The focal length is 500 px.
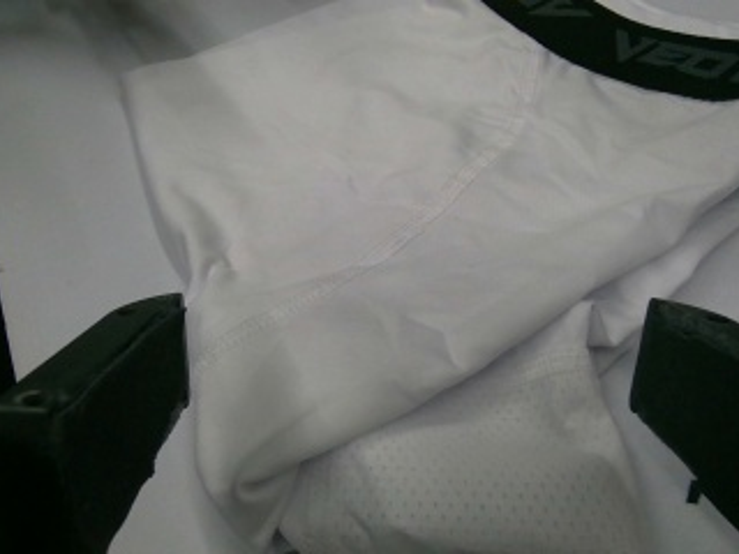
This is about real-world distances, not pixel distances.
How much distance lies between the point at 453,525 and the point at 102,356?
74 mm

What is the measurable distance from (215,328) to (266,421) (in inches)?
1.37

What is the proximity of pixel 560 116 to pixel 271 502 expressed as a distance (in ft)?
0.507

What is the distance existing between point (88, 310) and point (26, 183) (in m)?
0.083

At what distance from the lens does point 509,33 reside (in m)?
0.222

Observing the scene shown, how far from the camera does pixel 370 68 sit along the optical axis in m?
0.223

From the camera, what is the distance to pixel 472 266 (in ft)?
0.478

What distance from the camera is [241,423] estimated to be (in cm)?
11.3

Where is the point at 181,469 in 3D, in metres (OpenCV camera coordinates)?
(-0.049, 0.050, 0.130)

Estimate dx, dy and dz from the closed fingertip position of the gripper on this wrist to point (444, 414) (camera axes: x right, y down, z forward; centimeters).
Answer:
(1.0, 2.5, 0.2)

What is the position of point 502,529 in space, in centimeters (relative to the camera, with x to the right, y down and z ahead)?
(2.7, 5.1, 10.1)

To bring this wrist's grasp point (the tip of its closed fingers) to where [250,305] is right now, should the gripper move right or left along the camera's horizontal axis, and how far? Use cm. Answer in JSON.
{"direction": "left", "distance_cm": 4.1}

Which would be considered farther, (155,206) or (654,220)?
(155,206)

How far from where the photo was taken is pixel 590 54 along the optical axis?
0.199 m

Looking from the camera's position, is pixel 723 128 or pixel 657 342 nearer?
pixel 657 342

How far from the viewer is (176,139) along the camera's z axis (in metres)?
0.212

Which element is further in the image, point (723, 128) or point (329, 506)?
point (723, 128)

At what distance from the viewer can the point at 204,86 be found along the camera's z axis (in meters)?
0.233

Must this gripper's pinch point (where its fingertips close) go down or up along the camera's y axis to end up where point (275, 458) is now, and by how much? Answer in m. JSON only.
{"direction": "down", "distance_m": 0.032}

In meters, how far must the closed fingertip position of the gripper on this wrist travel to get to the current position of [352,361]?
0.019

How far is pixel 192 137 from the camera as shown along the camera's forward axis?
21.2 cm

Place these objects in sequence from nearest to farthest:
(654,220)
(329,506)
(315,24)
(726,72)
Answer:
1. (329,506)
2. (654,220)
3. (726,72)
4. (315,24)

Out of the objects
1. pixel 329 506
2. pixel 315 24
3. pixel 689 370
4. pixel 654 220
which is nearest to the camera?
pixel 689 370

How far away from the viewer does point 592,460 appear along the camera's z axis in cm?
11.2

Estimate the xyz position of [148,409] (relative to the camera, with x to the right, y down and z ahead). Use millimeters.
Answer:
(-34, 21, 77)

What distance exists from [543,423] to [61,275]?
0.163 m

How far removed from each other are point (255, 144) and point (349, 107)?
4.3 cm
